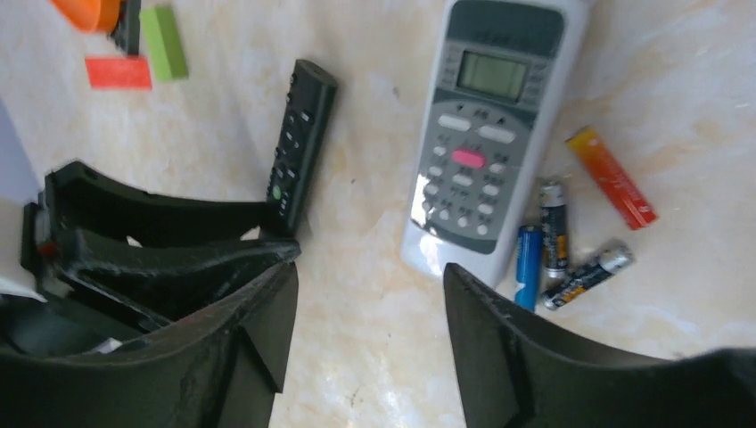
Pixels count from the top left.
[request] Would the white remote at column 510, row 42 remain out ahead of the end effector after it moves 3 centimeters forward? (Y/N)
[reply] Y
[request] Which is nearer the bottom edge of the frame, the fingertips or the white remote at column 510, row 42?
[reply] the fingertips
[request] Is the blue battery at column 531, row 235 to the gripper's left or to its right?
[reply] right
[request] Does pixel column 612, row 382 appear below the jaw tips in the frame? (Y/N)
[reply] Y
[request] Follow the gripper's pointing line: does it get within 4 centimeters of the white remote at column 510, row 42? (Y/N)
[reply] N
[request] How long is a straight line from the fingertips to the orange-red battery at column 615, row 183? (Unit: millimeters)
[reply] 100 millimeters
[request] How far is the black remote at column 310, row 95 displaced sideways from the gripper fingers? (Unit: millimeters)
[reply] 32 millimeters left
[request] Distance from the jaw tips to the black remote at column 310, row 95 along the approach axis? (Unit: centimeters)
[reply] 10 centimeters
